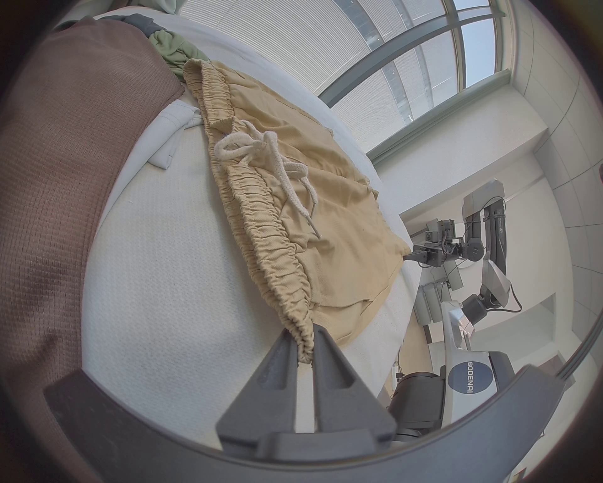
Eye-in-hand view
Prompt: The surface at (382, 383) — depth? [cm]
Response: About 16.2 cm.

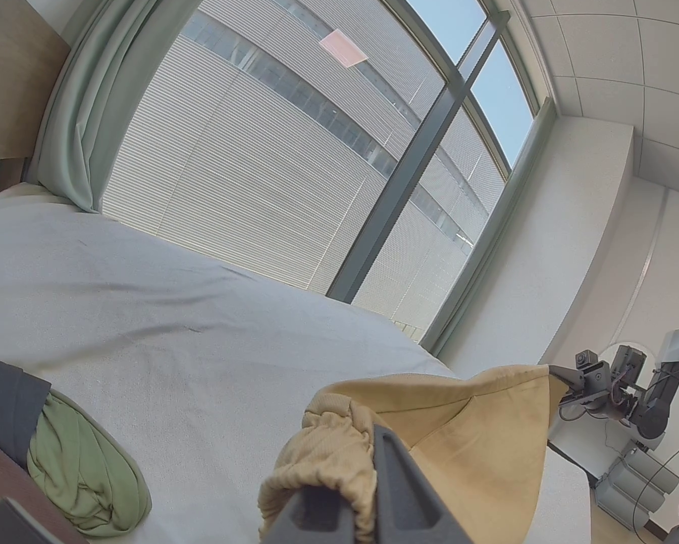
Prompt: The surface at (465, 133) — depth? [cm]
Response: About 163.3 cm.

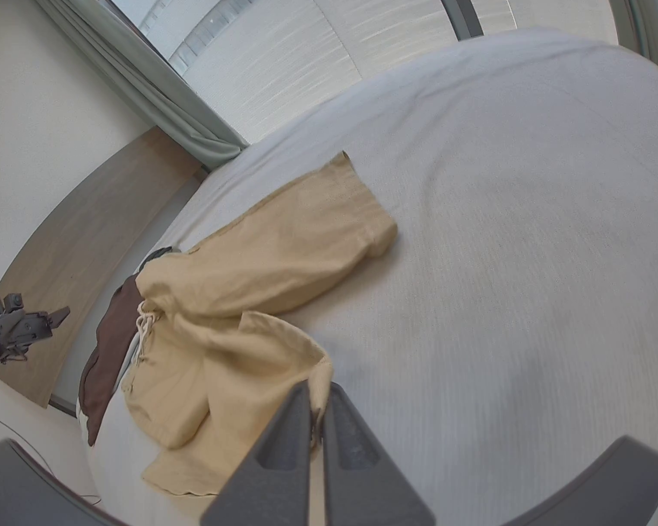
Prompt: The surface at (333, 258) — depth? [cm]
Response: About 18.1 cm.

